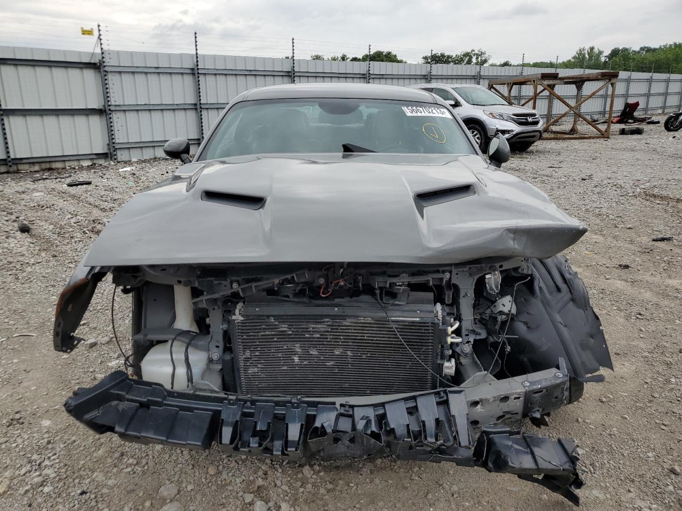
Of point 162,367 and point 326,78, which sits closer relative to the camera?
point 162,367

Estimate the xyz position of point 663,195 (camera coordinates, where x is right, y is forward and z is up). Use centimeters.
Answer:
(511, 767, 95)

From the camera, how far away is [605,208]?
709 centimetres

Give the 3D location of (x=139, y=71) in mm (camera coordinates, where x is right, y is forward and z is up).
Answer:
(-4836, 11648, 4426)

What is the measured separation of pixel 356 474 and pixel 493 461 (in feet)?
2.46

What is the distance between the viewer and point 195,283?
196 centimetres

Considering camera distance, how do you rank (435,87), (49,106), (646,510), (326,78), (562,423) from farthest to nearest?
(326,78) > (435,87) > (49,106) > (562,423) > (646,510)

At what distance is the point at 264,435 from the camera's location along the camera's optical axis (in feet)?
5.73

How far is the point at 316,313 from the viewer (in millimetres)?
1943

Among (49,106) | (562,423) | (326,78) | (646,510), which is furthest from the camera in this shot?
(326,78)

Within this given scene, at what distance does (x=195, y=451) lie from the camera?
2.38 m

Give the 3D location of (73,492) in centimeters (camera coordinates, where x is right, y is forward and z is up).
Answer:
(-116, 211, -103)

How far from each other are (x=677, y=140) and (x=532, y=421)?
1603cm

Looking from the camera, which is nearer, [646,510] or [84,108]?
[646,510]

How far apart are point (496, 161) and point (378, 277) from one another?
189 centimetres

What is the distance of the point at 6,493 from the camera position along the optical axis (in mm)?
2092

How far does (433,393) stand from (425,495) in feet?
1.97

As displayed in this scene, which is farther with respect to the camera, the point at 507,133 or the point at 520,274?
the point at 507,133

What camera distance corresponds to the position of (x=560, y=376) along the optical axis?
200 cm

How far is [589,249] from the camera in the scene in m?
5.48

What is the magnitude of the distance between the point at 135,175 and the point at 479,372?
9.22 meters

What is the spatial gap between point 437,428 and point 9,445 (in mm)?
2105

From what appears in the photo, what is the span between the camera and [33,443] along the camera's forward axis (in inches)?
94.7
